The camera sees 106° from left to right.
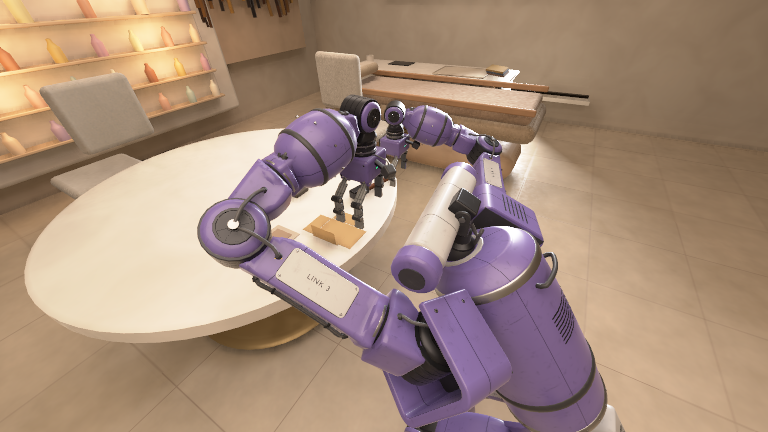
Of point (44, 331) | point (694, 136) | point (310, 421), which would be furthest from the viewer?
point (694, 136)

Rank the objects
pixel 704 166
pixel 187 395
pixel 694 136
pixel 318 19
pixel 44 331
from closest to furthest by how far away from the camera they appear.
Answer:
1. pixel 187 395
2. pixel 44 331
3. pixel 704 166
4. pixel 694 136
5. pixel 318 19

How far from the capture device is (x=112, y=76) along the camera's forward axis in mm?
2120

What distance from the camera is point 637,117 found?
3740 mm

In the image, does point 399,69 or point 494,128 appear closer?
point 494,128

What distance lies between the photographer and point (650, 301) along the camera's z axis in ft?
6.01

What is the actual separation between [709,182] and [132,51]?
5.95 meters

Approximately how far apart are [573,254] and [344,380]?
183.4 centimetres

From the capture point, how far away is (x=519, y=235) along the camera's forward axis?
0.55 m

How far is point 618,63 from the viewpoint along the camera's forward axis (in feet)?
11.66

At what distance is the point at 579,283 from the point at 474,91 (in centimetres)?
206.8

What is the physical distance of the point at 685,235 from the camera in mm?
2292

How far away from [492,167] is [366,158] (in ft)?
1.54

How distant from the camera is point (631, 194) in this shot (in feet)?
9.03

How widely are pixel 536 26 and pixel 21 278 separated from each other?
570.9cm

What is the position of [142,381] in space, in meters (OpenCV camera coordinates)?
(-1.282, 0.879, 1.548)

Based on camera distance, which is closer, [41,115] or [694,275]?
[694,275]

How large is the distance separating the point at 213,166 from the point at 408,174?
1932 mm

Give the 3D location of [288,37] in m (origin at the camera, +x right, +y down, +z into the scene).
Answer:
(-1.557, -2.910, 4.753)

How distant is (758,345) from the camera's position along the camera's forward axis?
1.59m

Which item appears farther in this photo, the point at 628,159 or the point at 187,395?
the point at 628,159

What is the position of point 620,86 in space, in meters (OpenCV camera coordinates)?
(2.969, -1.626, 3.660)

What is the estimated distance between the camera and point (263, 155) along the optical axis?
184.8cm
